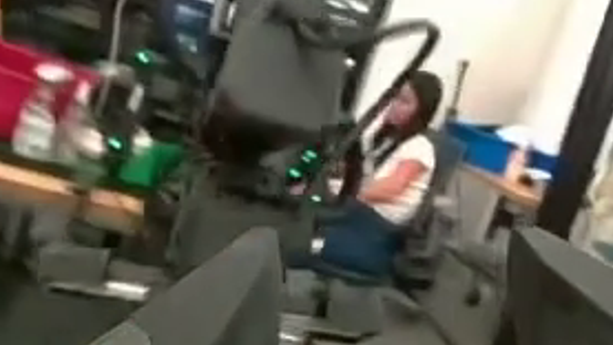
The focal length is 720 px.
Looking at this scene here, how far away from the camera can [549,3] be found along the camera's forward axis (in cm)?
460.3

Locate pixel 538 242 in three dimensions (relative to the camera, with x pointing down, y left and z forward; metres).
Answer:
(0.010, -0.032, 0.098)

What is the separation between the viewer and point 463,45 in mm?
4643

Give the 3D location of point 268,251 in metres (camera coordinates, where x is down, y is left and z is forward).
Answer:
(0.011, 0.005, 0.100)

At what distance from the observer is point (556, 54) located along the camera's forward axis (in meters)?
4.62

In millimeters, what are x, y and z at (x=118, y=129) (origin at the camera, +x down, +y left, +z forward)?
(-136, 582, 2240)

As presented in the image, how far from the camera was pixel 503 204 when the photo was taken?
4.12m

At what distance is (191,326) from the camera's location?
0.07 m

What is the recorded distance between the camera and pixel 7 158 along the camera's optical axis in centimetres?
204.6

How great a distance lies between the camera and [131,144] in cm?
224.0

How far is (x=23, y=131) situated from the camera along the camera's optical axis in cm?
211.6

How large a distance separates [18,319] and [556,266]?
2.69 metres

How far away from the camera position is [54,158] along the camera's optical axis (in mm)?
2131
